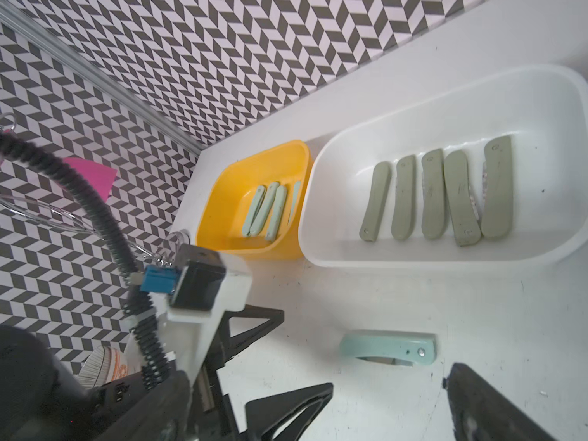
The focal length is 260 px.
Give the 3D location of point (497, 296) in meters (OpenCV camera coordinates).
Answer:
(0.169, 0.059, 0.213)

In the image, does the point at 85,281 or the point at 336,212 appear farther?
the point at 85,281

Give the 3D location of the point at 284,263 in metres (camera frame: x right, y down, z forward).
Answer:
(-0.013, 0.059, 0.375)

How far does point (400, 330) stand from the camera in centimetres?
24.7

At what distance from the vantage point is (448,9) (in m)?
0.391

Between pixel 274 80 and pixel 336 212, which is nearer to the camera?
pixel 336 212

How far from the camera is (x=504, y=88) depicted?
230 millimetres

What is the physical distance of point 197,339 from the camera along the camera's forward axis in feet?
0.553

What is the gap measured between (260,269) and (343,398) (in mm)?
202

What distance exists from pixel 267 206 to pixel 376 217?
207mm

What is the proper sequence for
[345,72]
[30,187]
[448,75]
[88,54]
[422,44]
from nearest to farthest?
1. [448,75]
2. [422,44]
3. [345,72]
4. [30,187]
5. [88,54]

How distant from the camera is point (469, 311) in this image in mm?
220

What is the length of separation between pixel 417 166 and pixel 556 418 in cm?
23.2

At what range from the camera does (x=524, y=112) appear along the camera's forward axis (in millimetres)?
237

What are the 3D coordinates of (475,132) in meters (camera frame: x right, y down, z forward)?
(0.186, -0.084, 0.269)

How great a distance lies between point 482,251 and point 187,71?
0.662m

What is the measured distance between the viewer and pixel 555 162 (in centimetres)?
22.6

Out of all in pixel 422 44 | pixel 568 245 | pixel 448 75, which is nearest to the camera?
pixel 568 245

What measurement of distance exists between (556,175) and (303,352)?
11.39 inches

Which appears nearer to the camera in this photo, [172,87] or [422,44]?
[422,44]

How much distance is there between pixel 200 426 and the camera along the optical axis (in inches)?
6.46

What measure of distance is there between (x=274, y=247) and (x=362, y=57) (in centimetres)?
36.9

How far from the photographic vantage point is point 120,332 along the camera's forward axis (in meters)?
0.682
